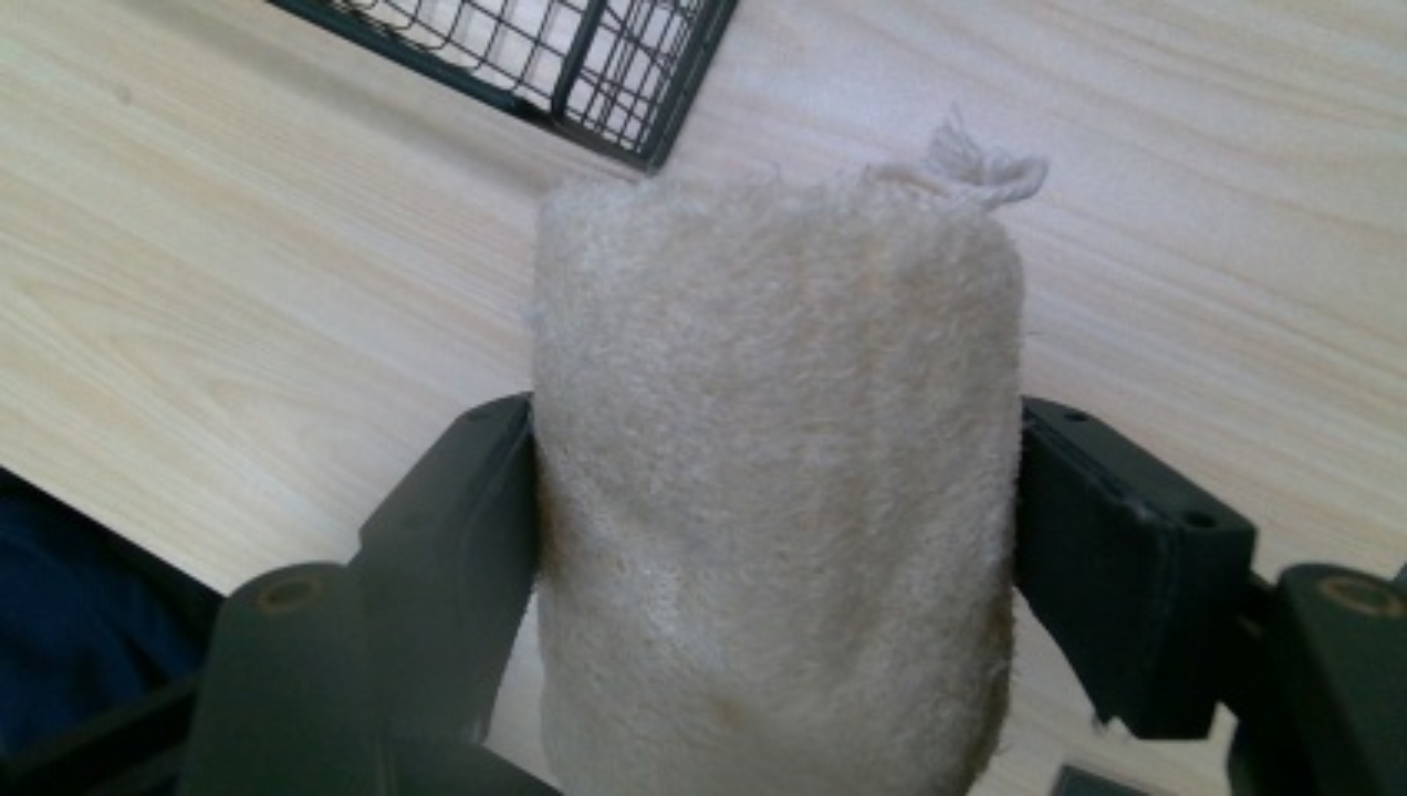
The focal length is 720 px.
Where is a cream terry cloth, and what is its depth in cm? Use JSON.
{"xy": [778, 406], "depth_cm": 7.3}
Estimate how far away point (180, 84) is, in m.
0.230
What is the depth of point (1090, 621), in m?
0.077
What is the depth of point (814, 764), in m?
0.079
